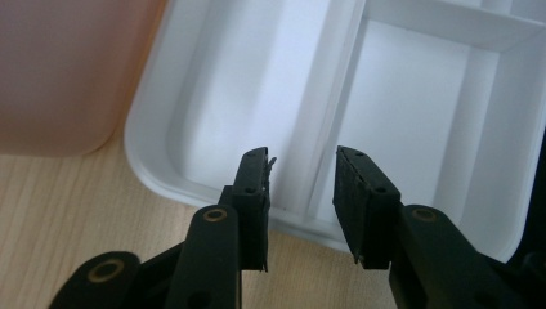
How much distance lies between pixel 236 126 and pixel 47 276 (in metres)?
0.12

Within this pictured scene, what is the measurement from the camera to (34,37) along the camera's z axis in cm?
8.5

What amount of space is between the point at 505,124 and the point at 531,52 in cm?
3.3

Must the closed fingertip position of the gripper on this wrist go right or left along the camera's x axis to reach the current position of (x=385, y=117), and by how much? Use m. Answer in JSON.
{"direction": "right", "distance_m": 0.045}

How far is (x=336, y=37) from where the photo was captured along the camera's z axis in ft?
0.47

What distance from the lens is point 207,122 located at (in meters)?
0.14

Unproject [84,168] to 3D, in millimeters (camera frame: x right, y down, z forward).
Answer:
(-94, 7, 139)

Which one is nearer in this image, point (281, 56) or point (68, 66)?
point (68, 66)

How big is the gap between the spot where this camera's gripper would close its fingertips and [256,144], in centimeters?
3.3

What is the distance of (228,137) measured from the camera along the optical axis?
13.9cm

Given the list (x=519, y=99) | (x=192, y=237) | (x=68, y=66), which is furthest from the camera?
(x=519, y=99)

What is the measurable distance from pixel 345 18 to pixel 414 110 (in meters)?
0.06

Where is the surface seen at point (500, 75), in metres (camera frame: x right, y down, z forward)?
(0.111, -0.038, 0.135)

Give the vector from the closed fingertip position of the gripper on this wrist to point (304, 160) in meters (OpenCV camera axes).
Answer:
(0.005, -0.004, 0.024)

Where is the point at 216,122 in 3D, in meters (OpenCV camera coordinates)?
(-0.027, -0.015, 0.139)

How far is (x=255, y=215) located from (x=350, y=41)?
0.344 feet

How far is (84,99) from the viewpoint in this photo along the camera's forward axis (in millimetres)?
109

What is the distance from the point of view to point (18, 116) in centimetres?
9.2

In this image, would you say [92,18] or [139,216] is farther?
[139,216]

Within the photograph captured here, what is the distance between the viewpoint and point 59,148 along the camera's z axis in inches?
4.68

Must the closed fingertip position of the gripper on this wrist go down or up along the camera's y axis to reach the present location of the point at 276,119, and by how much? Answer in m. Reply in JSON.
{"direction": "up", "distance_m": 0.024}

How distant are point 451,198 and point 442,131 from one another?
0.03 m

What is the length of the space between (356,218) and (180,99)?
0.10m

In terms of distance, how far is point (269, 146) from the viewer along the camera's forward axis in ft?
0.45

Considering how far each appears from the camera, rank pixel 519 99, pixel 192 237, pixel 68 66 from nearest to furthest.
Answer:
1. pixel 192 237
2. pixel 68 66
3. pixel 519 99

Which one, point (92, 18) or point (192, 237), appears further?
point (92, 18)

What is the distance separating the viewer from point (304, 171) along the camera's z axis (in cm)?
13.6
